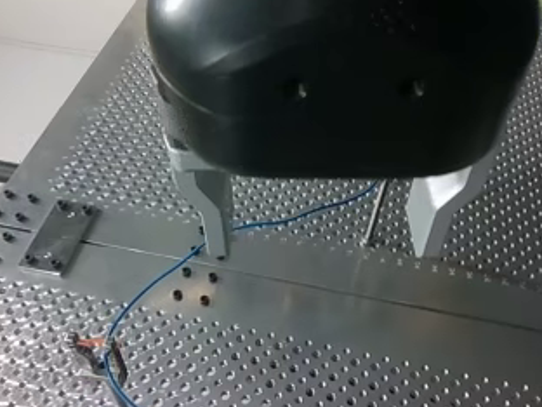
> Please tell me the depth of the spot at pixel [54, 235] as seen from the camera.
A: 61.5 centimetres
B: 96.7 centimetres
A: 61.5 centimetres
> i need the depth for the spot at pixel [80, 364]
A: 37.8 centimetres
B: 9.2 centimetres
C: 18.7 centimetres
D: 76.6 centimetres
A: 37.8 centimetres
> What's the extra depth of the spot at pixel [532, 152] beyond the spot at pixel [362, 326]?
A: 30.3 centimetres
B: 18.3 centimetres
B: 18.3 centimetres
